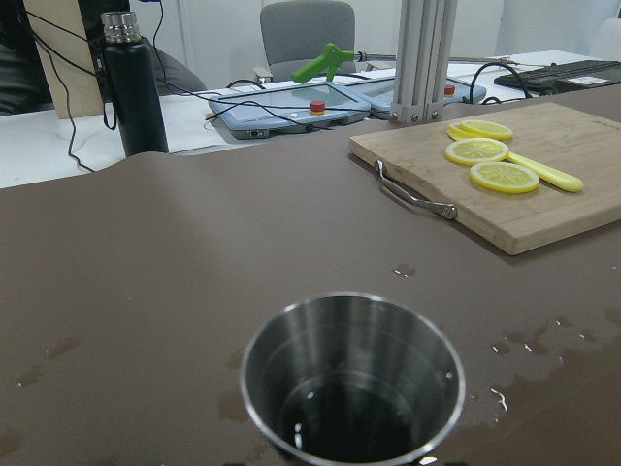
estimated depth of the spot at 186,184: 0.441 metres
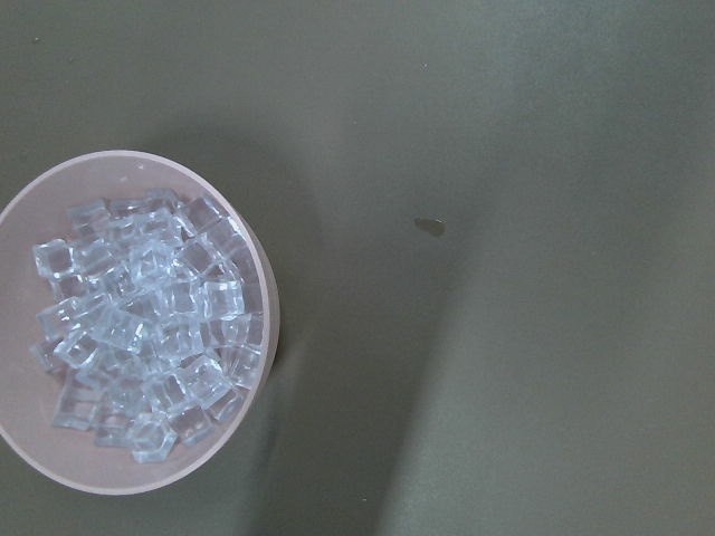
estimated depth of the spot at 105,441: 0.340 metres
